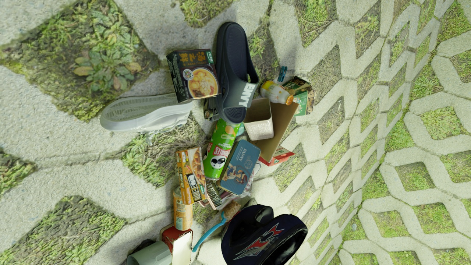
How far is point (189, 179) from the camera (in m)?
0.945
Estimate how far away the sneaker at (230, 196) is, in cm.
118.9
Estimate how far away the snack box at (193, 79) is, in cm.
80.0
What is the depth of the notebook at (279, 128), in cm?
111.8
